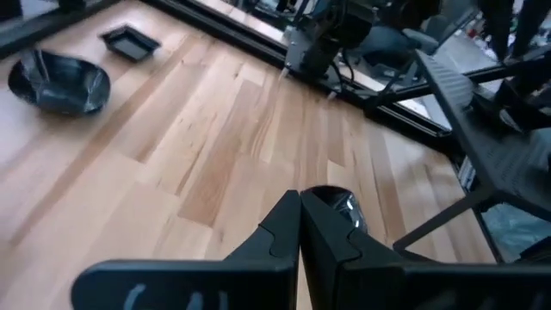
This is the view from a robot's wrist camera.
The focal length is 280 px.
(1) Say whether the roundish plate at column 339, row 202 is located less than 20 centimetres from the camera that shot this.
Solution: No
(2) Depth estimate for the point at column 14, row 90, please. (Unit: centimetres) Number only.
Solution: 26.0
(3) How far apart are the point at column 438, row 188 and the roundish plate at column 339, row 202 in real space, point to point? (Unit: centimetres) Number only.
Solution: 27.6
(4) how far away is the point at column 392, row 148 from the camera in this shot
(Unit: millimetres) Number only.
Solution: 546
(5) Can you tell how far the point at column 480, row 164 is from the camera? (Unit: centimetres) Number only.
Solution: 28.6
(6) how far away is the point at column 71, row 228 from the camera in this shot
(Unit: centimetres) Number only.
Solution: 22.9
